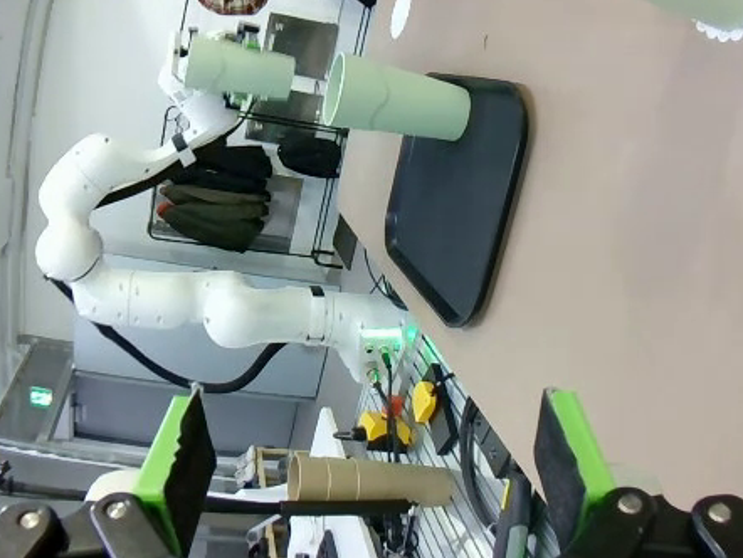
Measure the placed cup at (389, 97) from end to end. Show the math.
Real span ≈ 17.0 cm
Edges: (326, 87), (468, 111)
Span in pixels = √((468 − 326)² + (111 − 87)²) = 144 px
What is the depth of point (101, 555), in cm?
9.1
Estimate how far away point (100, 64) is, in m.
4.07
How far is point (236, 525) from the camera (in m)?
3.44
